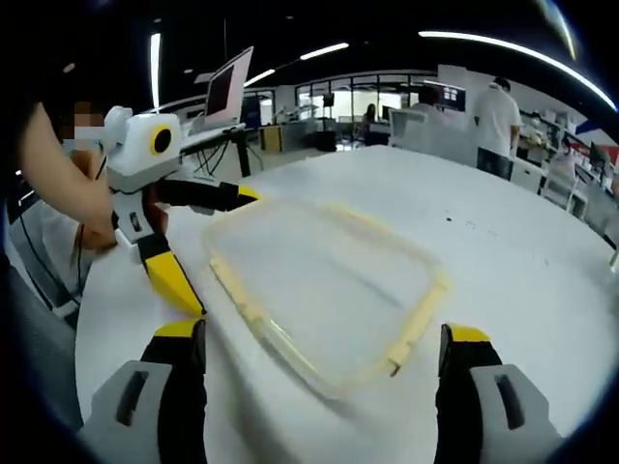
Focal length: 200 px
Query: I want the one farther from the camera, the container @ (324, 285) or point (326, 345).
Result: the container @ (324, 285)
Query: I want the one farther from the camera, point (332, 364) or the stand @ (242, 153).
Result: the stand @ (242, 153)
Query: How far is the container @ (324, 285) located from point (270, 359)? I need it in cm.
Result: 8.9 centimeters
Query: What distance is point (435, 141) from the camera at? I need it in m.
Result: 0.935 meters
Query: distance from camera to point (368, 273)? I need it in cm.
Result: 20.8 centimeters
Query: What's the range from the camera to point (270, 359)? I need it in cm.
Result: 13.3 centimeters
